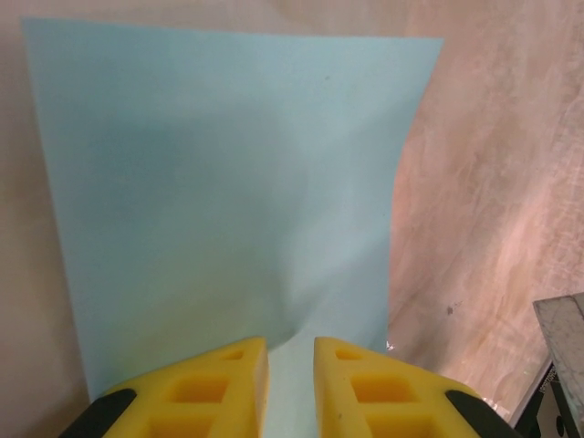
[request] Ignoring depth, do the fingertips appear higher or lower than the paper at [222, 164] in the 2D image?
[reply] lower
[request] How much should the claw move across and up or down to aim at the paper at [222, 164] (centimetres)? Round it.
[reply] 1 cm to the left, then 5 cm up
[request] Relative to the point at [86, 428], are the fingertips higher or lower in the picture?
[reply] higher
